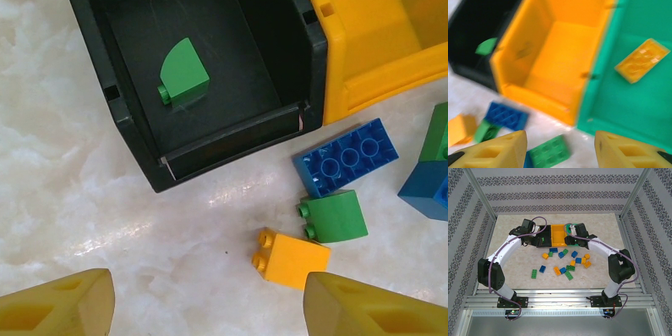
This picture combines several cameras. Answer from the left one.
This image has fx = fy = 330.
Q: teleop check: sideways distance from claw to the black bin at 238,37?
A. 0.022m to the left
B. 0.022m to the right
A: B
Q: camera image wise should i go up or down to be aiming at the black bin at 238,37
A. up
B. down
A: A
